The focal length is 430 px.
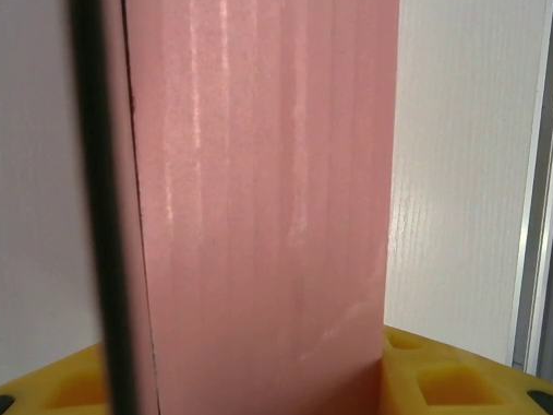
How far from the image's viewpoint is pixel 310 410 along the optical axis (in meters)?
0.071

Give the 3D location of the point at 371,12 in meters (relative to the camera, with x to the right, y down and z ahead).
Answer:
(0.014, -0.029, 0.061)

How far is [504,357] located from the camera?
0.219 metres

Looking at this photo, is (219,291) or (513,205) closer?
(219,291)

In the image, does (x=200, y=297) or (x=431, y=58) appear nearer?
(x=200, y=297)

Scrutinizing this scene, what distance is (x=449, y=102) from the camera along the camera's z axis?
7.38 inches

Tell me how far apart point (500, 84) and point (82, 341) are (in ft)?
0.688

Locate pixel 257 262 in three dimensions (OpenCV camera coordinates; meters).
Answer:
(-0.003, 0.008, 0.062)

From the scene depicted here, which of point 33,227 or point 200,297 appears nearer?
point 200,297

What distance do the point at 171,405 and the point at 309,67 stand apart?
5.2 cm

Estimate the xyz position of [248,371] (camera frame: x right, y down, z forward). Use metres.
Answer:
(-0.004, 0.025, 0.065)

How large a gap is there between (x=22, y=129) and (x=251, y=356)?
0.135 metres

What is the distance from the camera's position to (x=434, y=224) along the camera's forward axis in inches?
7.70

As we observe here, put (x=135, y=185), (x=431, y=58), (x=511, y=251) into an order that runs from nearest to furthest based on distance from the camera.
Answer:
(x=135, y=185) → (x=431, y=58) → (x=511, y=251)

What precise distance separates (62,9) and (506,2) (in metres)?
0.184

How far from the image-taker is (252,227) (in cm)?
6.1

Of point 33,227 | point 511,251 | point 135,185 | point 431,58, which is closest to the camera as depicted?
point 135,185

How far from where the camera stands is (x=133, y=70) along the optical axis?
51mm

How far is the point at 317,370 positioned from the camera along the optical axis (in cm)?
7.0

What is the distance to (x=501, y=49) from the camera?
18.9cm

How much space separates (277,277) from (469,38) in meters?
0.169

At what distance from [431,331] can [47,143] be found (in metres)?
0.184

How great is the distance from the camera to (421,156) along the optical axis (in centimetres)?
18.9
